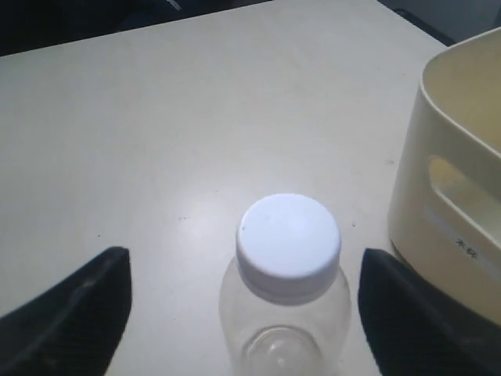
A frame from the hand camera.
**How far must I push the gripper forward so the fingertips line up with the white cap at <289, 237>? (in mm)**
16 millimeters.

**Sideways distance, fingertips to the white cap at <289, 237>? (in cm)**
Close to 1.5 centimeters to the right.

